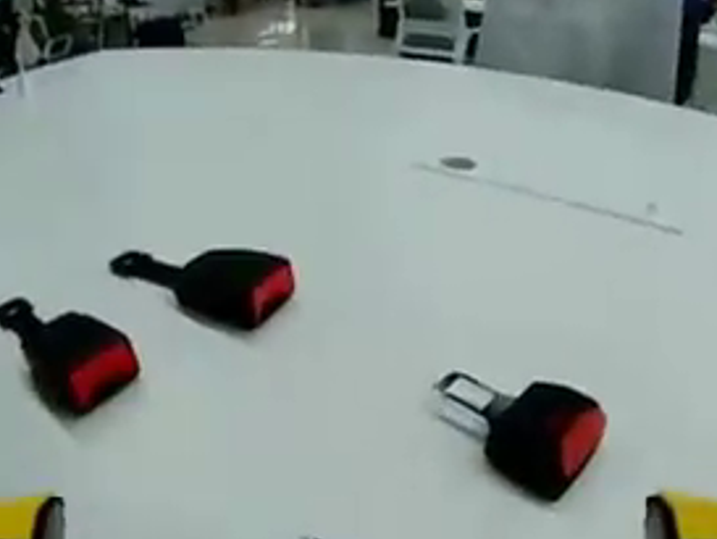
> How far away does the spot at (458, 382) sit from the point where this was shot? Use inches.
11.3 inches
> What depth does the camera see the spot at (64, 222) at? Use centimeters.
48.4 centimeters
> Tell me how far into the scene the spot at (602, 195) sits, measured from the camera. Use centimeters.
53.2 centimeters
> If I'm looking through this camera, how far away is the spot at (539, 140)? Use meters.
0.687 meters
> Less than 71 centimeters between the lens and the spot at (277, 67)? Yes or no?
no
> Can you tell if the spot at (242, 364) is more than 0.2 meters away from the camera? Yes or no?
yes
